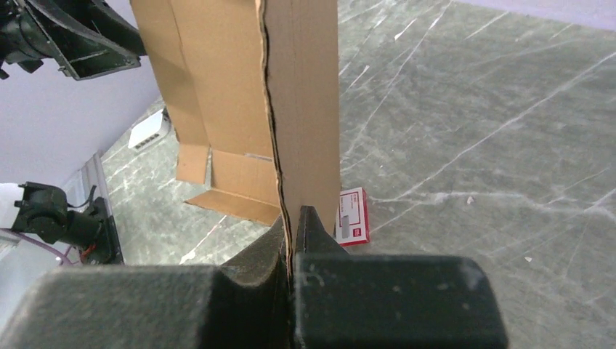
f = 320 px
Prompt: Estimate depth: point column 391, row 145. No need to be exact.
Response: It's roughly 42 cm from the lens.

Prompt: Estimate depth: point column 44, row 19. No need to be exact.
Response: It's roughly 35 cm from the lens.

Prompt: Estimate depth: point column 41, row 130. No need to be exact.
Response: It's roughly 74 cm from the lens.

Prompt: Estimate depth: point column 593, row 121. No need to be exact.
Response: It's roughly 32 cm from the lens.

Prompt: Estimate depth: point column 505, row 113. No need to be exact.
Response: It's roughly 37 cm from the lens.

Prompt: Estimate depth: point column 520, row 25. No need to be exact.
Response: It's roughly 41 cm from the lens.

